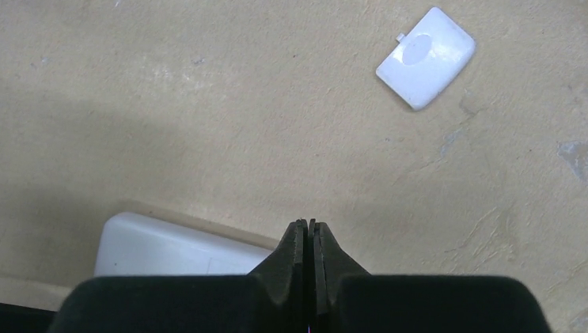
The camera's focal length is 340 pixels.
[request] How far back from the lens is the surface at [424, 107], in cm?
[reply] approx. 19.4 cm
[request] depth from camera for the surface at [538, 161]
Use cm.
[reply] approx. 19.5 cm
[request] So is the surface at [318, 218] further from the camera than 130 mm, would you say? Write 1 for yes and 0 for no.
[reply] 1
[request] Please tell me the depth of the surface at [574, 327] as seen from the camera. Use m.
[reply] approx. 0.210 m
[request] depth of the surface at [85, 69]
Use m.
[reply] approx. 0.204 m
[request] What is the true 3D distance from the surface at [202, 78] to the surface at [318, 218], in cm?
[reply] approx. 10.7 cm
